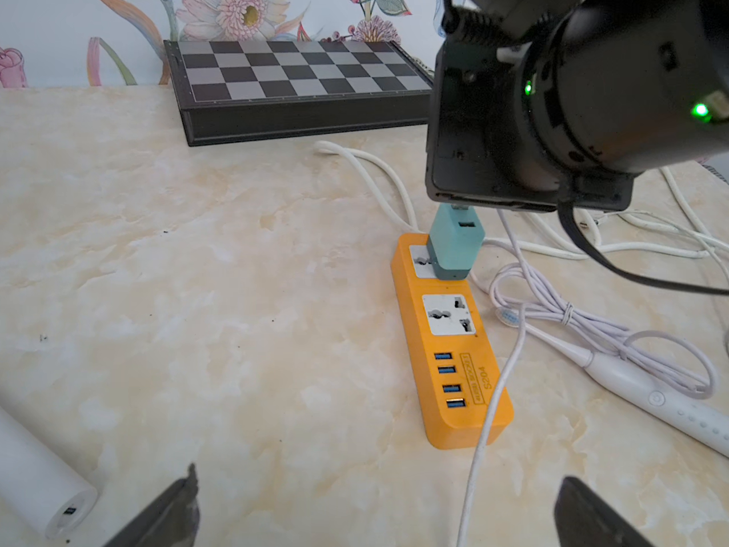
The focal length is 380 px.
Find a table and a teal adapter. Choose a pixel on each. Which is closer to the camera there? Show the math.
Table: at (191, 247), depth ≈ 31.7 cm
Teal adapter: at (453, 247), depth ≈ 27.6 cm
Compare the depths: 27.6 < 31.7
Answer: teal adapter
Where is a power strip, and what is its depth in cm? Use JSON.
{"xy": [453, 364], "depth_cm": 25.1}
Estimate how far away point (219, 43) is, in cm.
48.0
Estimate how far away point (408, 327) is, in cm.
28.7
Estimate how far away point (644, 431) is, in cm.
27.9
